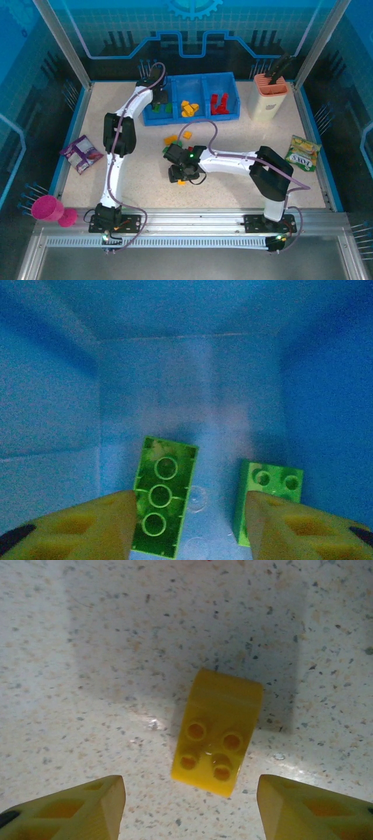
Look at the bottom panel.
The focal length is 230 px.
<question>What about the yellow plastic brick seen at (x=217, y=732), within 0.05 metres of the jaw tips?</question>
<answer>Yes</answer>
